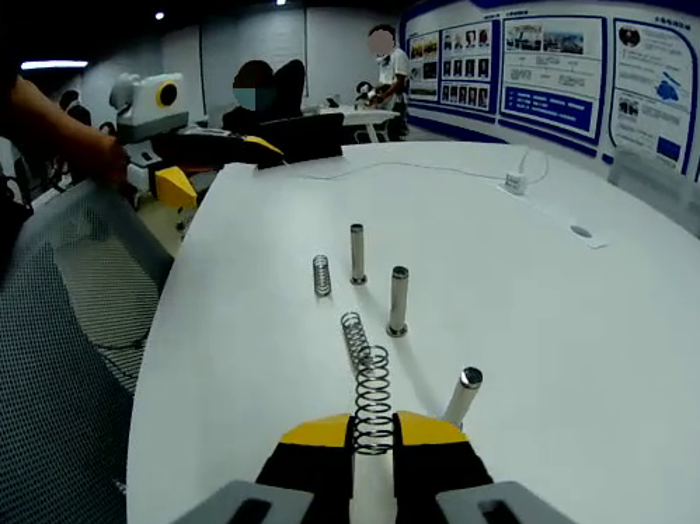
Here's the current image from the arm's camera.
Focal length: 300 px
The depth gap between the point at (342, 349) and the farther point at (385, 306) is 0.038 m.
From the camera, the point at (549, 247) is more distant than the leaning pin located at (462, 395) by 0.206 m.
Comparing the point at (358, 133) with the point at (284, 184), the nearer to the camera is the point at (284, 184).
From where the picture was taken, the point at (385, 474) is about 0.135 m away.
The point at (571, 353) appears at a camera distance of 0.189 m.
